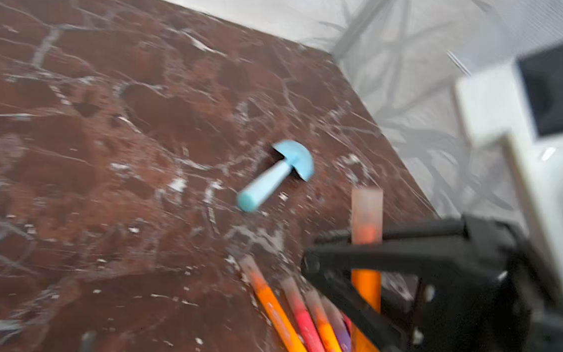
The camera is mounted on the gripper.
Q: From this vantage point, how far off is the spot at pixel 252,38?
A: 70.2 cm
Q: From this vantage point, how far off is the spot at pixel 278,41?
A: 77.0 cm
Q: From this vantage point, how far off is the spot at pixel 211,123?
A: 47.2 cm
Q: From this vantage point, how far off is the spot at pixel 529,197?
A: 14.3 cm
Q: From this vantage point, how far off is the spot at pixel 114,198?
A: 31.8 cm
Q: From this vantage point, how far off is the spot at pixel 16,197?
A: 26.2 cm
